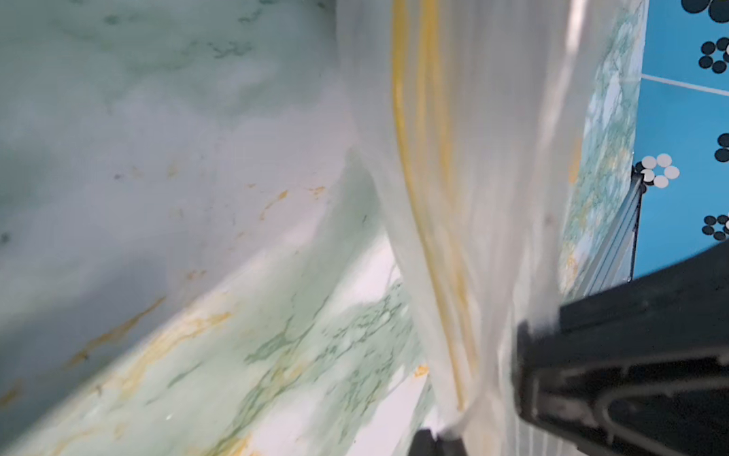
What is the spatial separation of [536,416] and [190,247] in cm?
8.0

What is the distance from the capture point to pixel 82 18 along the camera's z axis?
0.081 m

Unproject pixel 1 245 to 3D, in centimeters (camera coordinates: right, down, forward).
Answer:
(-5.6, 0.2, 8.1)

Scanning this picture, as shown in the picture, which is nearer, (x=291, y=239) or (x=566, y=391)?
(x=566, y=391)

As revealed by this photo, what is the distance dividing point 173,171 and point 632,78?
0.466 meters

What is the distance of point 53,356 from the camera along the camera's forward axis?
9.1 centimetres

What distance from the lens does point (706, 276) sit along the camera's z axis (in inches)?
2.94

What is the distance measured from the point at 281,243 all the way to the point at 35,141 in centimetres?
5.7

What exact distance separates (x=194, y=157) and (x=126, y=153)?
0.044ft

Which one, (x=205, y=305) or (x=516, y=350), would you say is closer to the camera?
(x=516, y=350)

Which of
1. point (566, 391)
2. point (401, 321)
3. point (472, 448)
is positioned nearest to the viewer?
point (566, 391)

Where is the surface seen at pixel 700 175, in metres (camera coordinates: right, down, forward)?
(0.421, -0.061, 0.519)

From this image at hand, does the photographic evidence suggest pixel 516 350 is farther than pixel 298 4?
No

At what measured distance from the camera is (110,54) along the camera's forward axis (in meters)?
0.086

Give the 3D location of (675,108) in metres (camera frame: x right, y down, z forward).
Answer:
(0.378, -0.135, 0.501)

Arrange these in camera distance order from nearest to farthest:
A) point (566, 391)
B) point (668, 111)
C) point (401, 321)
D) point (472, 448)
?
point (566, 391) < point (472, 448) < point (401, 321) < point (668, 111)

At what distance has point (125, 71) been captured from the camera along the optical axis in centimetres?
8.8

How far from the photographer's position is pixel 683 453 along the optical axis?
0.079m

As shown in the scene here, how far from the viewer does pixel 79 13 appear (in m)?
0.081

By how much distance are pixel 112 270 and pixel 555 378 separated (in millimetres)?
86

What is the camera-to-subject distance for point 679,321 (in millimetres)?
72

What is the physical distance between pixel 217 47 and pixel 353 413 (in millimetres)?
124

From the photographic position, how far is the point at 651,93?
51.0cm
